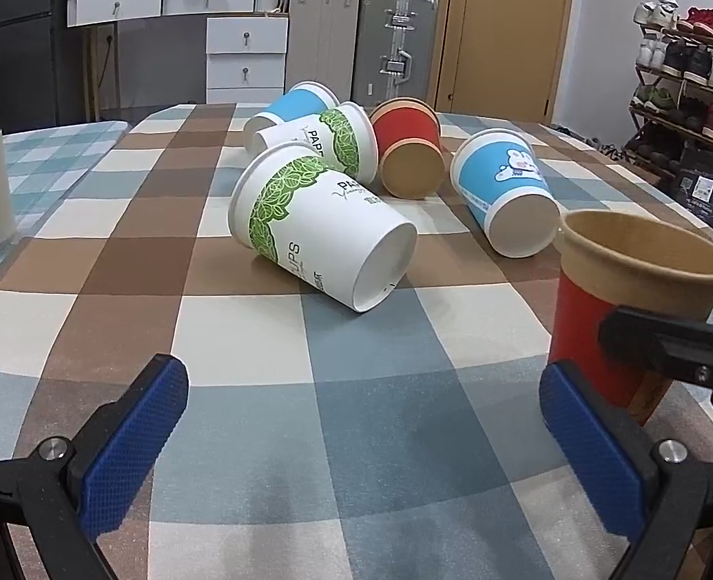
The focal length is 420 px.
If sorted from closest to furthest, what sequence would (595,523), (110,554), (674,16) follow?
(110,554) → (595,523) → (674,16)

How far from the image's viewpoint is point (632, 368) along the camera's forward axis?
4.78 inches

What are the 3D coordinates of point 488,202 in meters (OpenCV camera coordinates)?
(0.090, -0.058, 0.274)

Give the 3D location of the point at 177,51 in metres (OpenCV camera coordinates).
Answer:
(-1.020, -1.302, 1.946)

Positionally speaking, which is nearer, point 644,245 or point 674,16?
point 644,245

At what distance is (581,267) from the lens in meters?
0.131

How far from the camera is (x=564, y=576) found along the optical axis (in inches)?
4.57

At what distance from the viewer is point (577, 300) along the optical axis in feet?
0.447

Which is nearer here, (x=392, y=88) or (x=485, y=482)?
(x=485, y=482)

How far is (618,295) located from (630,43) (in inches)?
124.17

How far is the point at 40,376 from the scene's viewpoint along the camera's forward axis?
0.521 feet

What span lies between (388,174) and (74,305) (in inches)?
9.79

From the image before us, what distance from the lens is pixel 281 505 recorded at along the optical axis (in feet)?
0.455

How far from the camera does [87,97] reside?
1.827 metres

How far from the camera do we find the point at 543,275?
0.279 meters

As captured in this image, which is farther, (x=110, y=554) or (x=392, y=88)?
(x=392, y=88)

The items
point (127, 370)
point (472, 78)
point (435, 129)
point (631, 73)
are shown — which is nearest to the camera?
point (127, 370)

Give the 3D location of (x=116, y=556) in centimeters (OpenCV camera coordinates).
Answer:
(-8.2, 9.5, 10.8)

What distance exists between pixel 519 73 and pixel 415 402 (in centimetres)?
343.0

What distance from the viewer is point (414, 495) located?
147 millimetres

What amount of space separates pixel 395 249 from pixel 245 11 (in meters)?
1.933

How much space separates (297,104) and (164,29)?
220.9cm

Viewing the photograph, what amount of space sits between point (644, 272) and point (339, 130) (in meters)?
0.245
